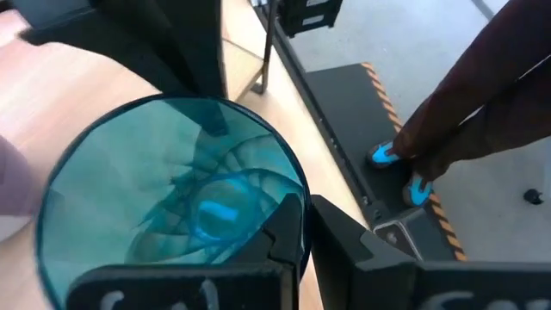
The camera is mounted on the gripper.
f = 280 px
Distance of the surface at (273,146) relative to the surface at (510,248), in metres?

Approximately 1.425 m

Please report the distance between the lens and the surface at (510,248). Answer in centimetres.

Approximately 111.5 cm

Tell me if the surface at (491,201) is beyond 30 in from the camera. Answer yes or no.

Yes

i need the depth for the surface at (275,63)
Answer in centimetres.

Approximately 31.6 cm

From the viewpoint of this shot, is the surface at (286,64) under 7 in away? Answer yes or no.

No

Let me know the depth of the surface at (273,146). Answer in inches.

Approximately 4.6 in

